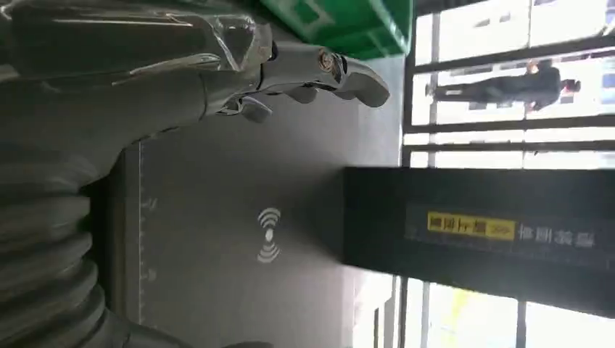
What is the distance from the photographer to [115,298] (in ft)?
0.607

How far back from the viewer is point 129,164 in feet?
0.624

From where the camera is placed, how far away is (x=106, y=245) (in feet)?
0.593

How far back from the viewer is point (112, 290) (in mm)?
184

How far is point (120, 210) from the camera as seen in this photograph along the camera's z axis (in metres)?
0.185
